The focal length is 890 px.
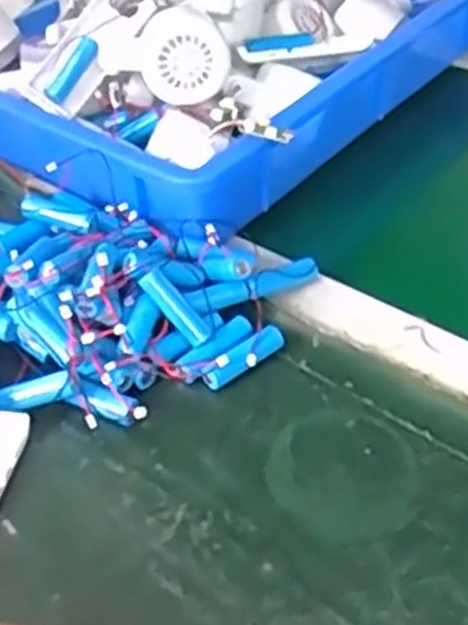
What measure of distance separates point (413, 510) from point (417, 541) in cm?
1.7

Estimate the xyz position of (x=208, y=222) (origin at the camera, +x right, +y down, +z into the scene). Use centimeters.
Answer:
(-1.5, -5.4, 53.0)

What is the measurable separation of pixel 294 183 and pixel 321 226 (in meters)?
0.040

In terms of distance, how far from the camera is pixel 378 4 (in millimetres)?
691

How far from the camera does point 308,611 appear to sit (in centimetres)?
39.1

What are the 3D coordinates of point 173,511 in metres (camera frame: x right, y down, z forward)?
(-0.029, 0.094, 0.431)

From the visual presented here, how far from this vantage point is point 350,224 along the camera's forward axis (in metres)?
0.648

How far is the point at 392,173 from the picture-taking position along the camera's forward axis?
0.689 metres

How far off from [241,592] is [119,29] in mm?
366

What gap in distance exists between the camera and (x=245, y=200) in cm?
55.9

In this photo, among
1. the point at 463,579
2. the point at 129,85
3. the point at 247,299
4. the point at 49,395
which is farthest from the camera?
the point at 129,85

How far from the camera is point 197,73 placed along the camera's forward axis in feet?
1.837

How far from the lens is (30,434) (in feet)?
1.523

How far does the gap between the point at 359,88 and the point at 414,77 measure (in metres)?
0.101

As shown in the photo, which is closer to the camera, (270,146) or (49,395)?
(49,395)

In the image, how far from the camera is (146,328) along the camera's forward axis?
19.14 inches

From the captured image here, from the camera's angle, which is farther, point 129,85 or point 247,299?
point 129,85

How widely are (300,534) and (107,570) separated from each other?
3.52 inches

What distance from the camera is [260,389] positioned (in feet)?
1.593

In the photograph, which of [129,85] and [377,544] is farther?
[129,85]

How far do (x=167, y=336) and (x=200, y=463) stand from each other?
0.078m

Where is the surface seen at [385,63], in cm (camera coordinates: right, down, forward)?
(10.6, -17.4, 61.3)

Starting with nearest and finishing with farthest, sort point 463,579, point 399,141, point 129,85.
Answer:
point 463,579
point 129,85
point 399,141
